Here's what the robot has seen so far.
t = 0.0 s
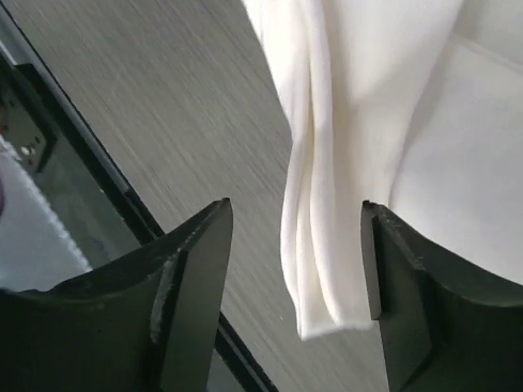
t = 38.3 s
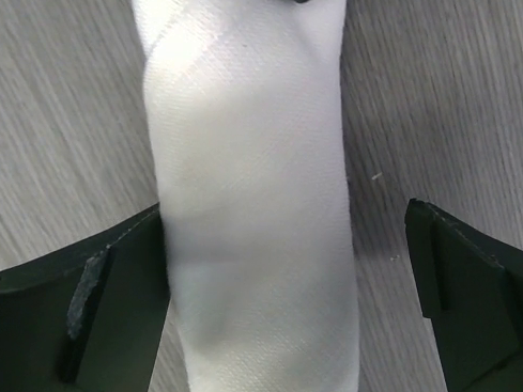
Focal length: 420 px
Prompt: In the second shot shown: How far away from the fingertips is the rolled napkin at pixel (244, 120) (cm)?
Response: The gap between the jaw tips and the rolled napkin at pixel (244, 120) is about 5.0 cm.

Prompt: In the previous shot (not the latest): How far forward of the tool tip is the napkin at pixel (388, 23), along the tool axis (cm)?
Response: For the fingertips to be even with the napkin at pixel (388, 23), the arm must advance 6.3 cm.

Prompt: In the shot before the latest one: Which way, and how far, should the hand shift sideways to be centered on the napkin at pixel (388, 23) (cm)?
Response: Measured sideways from the fingers, the position of the napkin at pixel (388, 23) is 3.5 cm to the right.

